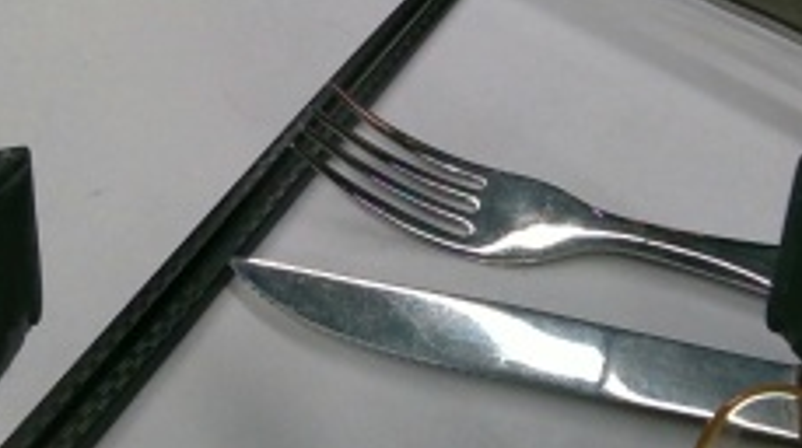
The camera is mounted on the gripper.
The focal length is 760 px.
What's the straight distance from the knife blade near [488, 337] over to the fork near [499, 215] (mm)? 29
Need to know how long the knife blade is before moving on. Answer in mm. 92
What's the distance to the fork from the camera position (mm)? 165
How wide does the hand have to open to take the knife blade (mm)? 14
How far away does the knife blade sit from the point where this was shot (mm)? 146
